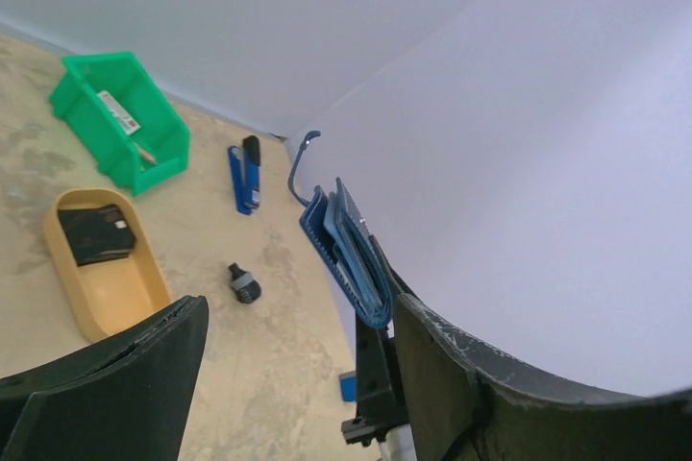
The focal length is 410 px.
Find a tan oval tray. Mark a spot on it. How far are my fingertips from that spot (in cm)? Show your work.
Where the fingertips would meet: at (298, 304), depth ≈ 14.8 cm
Tan oval tray: at (117, 293), depth ≈ 50.4 cm
Forward = object depth − fingertip depth = 50.4 − 14.8 = 35.6 cm
Right of the fingertips ≈ -24.1 cm
Down from the fingertips ≈ 4.7 cm
Straight-line distance = √(forward² + right² + down²) = √(35.6² + (-24.1)² + 4.7²) = 43.2 cm
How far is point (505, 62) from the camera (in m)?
0.748
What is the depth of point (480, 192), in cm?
74.3
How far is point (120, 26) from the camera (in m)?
0.614
